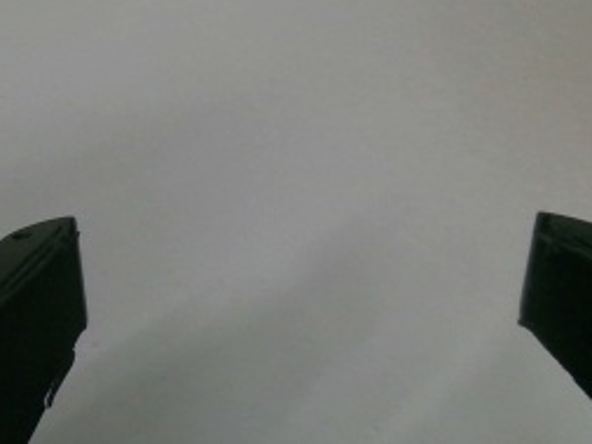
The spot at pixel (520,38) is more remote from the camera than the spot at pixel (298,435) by 4.7 inches.
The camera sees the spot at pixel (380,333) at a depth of 5.4 inches.
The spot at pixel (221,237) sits 5.6 inches from the camera.
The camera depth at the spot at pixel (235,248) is 5.6 inches.
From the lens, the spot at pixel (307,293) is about 5.5 inches away.
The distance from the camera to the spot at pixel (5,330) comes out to 2.5 inches.
